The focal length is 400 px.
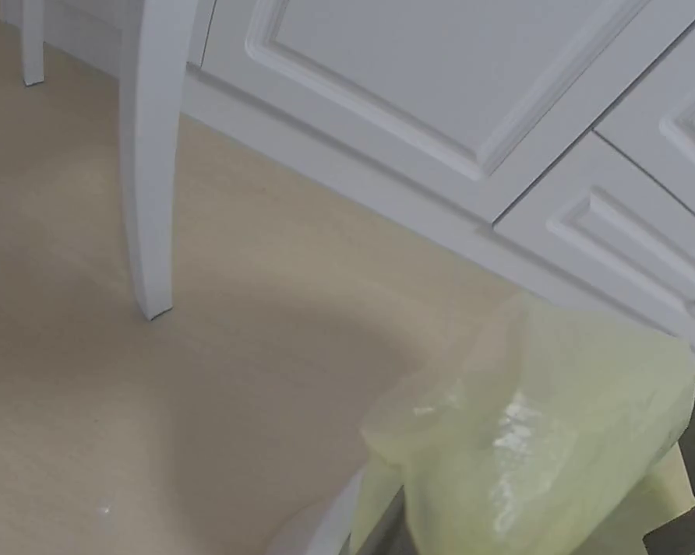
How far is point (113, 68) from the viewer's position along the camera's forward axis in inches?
19.17

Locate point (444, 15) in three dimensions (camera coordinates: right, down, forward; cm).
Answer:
(7.7, -23.9, 31.7)

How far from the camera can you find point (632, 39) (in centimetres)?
26.5

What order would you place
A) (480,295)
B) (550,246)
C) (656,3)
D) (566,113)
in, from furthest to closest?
1. (480,295)
2. (550,246)
3. (566,113)
4. (656,3)

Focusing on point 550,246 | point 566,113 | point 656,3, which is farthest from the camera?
point 550,246

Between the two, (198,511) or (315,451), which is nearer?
(198,511)

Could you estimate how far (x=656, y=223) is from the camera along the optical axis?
0.395 metres

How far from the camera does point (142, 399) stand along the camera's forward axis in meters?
0.335

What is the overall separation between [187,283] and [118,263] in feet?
0.236

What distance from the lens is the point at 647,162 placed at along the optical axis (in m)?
0.343

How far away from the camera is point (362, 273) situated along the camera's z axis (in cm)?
48.9

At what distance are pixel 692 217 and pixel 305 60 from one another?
0.489 meters

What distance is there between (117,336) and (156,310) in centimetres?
4.3

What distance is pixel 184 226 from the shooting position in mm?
437

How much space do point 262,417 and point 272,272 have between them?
15.4 cm

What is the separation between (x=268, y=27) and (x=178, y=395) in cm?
36.1

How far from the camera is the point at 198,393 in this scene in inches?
13.97

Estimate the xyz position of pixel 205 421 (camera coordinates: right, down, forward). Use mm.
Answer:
(-126, 123, 344)

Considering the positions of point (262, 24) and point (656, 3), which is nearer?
point (656, 3)

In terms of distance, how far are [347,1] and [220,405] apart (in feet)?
1.258

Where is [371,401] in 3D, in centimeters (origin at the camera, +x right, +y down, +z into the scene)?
(2.1, 12.6, 40.6)

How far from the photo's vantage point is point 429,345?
46.8 centimetres
